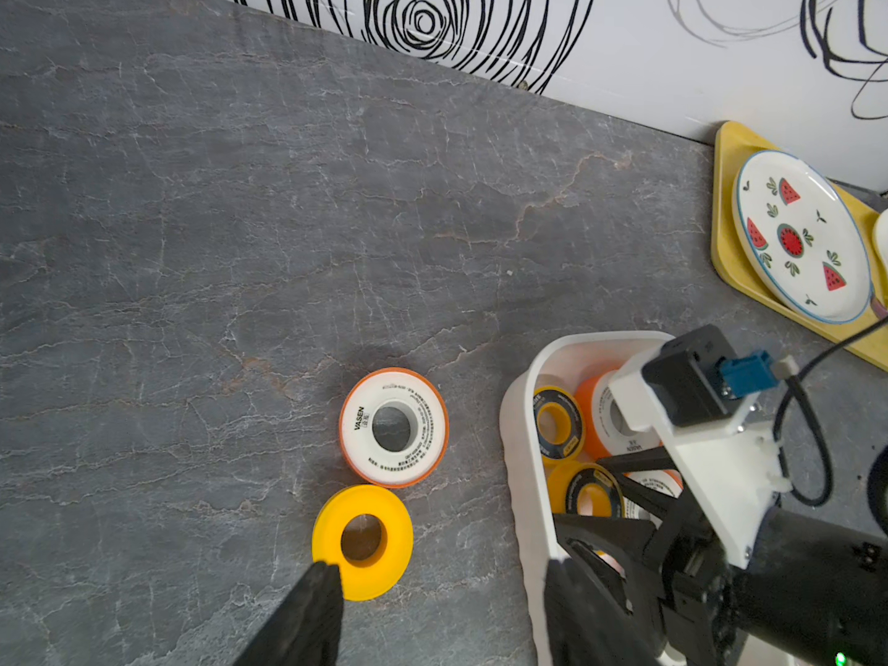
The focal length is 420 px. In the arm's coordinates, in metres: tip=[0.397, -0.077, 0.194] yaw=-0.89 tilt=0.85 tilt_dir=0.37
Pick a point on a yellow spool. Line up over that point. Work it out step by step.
Yellow spool: at (363, 541)
Where the gripper would land: (350, 527)
Error right in the picture: about 0.012 m
Error up in the picture: about -0.009 m
Picture right, in the arm's axes = (cos(yaw), sin(yaw)) = (cos(-0.89), sin(-0.89)) = (0.629, -0.777)
Picture up, in the arm's axes = (-sin(yaw), cos(yaw)) = (0.777, 0.629)
Move = error right * picture right + error up * picture up = 0.012 * (0.629, -0.777) + (-0.009) * (0.777, 0.629) = (0.001, -0.015) m
Target = tip + move = (0.397, -0.077) + (0.001, -0.015) = (0.398, -0.092) m
Distance to move = sqrt(0.001^2 + (-0.015)^2) = 0.015 m
Lined up before moving (within 0.02 m)? 0.015 < 0.02, so yes
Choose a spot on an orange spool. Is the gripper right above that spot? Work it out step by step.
Orange spool: at (393, 425)
Where the gripper would land: (350, 527)
Error right in the picture: about 0.029 m
Error up in the picture: about 0.059 m
Picture right, in the arm's axes = (cos(yaw), sin(yaw)) = (cos(-0.89), sin(-0.89)) = (0.629, -0.777)
Picture up, in the arm's axes = (-sin(yaw), cos(yaw)) = (0.777, 0.629)
Move = error right * picture right + error up * picture up = 0.029 * (0.629, -0.777) + 0.059 * (0.777, 0.629) = (0.064, 0.015) m
Target = tip + move = (0.397, -0.077) + (0.064, 0.015) = (0.461, -0.062) m
Distance to move = sqrt(0.064^2 + 0.015^2) = 0.066 m
Lined up (within 0.02 m)? 0.066 >= 0.02, so no
